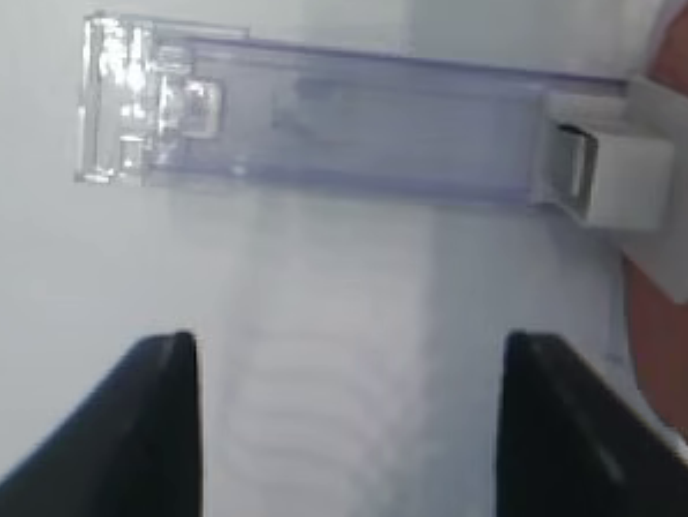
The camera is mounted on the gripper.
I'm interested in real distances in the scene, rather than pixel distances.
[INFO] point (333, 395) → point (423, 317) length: 0.03 meters.
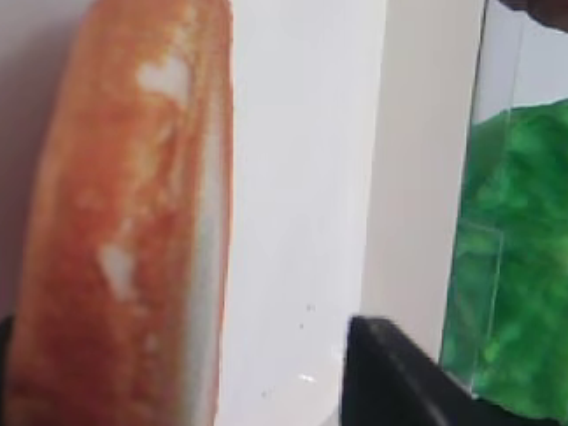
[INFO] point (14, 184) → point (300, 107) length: 0.09 meters.
